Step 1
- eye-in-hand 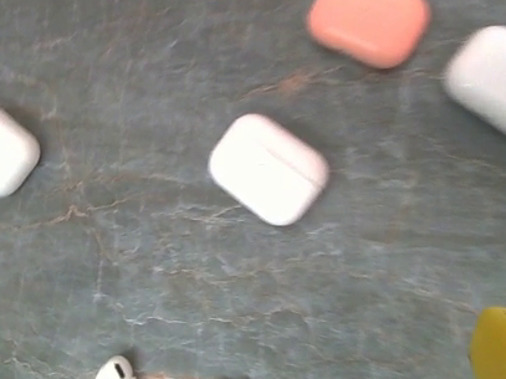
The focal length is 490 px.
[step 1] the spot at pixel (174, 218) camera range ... 277 mm
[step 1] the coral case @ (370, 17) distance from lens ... 255 mm
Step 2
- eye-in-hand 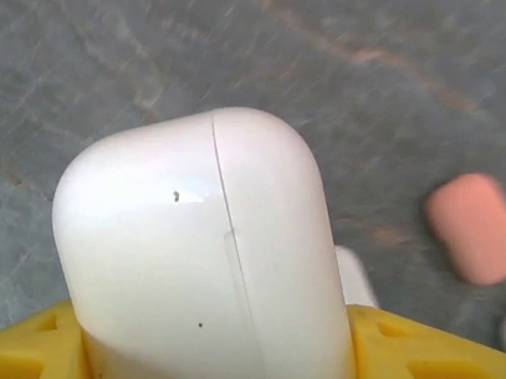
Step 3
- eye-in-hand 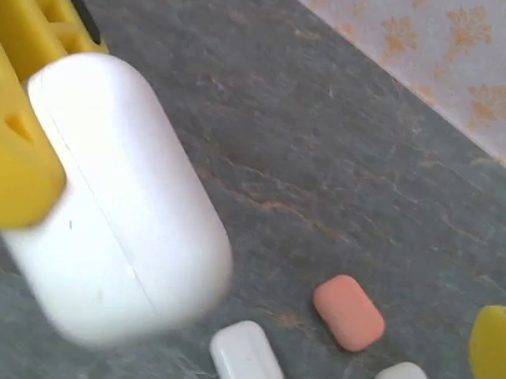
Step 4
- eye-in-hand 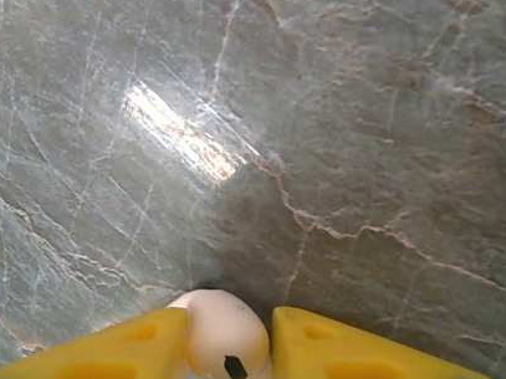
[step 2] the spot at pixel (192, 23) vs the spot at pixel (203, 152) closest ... The spot at pixel (203, 152)
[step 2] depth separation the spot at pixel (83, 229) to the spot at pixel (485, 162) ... 237 mm
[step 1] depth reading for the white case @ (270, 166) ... 251 mm
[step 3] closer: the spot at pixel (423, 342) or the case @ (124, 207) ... The case @ (124, 207)
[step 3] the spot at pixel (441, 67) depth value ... 612 mm
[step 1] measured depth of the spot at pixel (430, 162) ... 255 mm
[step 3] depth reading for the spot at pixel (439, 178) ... 550 mm
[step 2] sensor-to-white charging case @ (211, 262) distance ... 73 mm
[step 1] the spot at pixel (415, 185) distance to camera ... 255 mm
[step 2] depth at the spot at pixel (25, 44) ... 263 mm
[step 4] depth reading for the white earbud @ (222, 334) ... 87 mm
